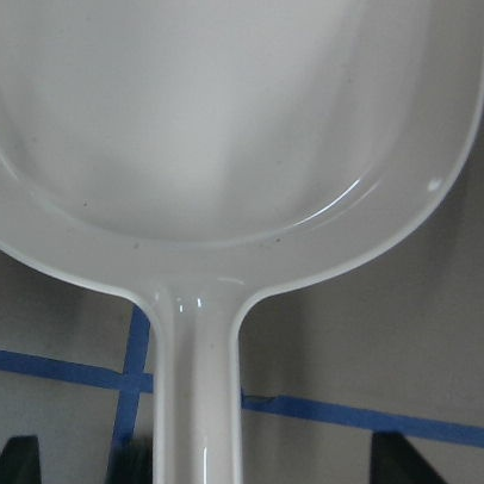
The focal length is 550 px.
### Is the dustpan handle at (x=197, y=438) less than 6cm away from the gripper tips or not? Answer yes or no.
yes

